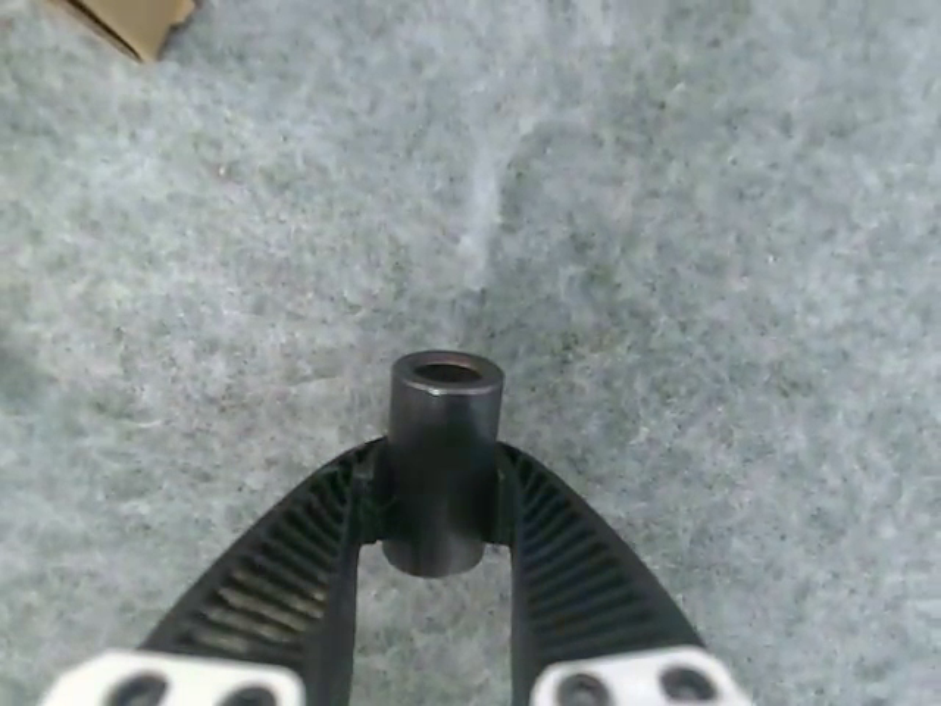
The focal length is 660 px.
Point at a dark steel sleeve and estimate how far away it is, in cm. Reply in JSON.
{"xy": [446, 393], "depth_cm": 10.9}
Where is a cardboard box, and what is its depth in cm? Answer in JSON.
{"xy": [133, 25], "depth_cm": 11.9}
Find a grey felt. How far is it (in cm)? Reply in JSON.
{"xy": [665, 206], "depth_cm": 14.3}
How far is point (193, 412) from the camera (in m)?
0.139
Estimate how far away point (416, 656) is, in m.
0.144
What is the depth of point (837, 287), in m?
0.147
